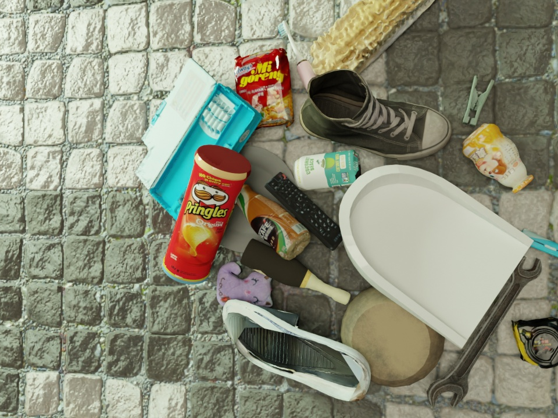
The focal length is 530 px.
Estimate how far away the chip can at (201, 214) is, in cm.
83.8
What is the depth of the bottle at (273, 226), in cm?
85.4
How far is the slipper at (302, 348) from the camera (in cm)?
83.9
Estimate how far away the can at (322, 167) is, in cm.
84.7
